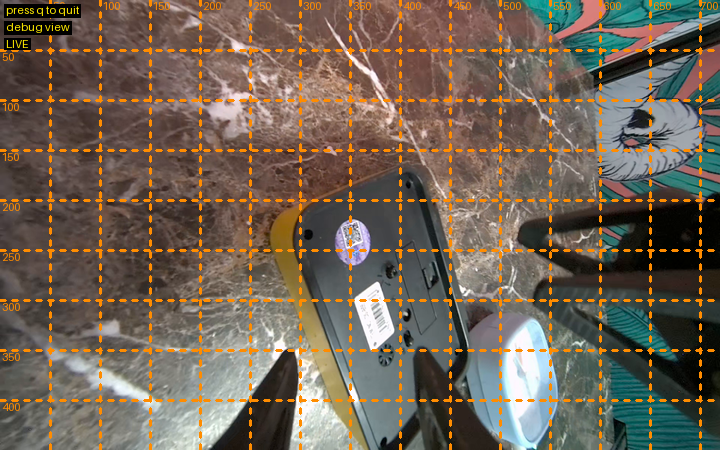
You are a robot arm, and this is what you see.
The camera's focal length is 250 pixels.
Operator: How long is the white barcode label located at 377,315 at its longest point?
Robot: about 3.2cm
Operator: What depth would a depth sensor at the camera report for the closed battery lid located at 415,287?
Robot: about 16.3cm
